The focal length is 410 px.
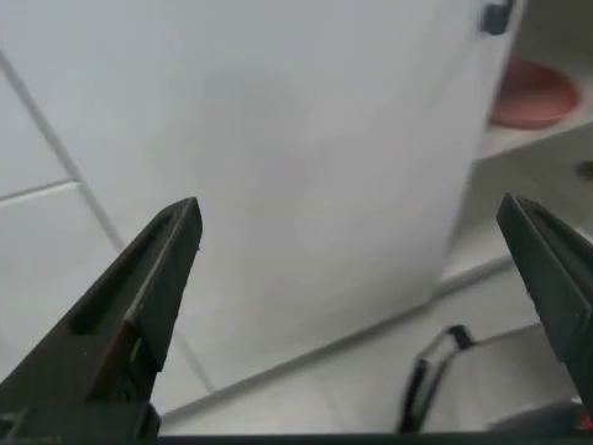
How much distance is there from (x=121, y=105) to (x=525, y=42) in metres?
0.723

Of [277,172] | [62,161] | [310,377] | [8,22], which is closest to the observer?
[8,22]

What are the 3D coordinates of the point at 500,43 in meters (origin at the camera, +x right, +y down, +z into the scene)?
(0.180, -0.157, 0.346)

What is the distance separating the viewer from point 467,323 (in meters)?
0.778

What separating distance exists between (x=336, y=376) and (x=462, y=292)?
0.320m

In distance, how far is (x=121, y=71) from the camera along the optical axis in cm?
24.9

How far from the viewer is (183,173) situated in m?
0.318

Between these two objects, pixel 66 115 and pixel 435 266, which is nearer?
pixel 66 115

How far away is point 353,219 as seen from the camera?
44.4 centimetres

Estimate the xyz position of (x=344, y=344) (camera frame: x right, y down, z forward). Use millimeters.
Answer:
(92, 232, 764)

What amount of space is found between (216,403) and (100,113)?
0.590 meters

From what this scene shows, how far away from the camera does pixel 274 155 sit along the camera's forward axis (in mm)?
338

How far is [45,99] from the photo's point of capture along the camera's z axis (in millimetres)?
245

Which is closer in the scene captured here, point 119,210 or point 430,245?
point 119,210

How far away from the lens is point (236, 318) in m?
0.492

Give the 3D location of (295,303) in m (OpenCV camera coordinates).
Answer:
(0.000, 0.104, 0.522)

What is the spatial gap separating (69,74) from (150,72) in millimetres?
43

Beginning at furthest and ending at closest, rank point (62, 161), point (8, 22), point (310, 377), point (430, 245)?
point (310, 377) → point (430, 245) → point (62, 161) → point (8, 22)

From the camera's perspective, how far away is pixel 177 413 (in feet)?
2.310

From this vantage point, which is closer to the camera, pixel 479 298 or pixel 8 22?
pixel 8 22

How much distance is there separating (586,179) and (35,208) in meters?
0.860

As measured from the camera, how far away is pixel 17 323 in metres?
0.362

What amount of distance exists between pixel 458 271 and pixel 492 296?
161mm
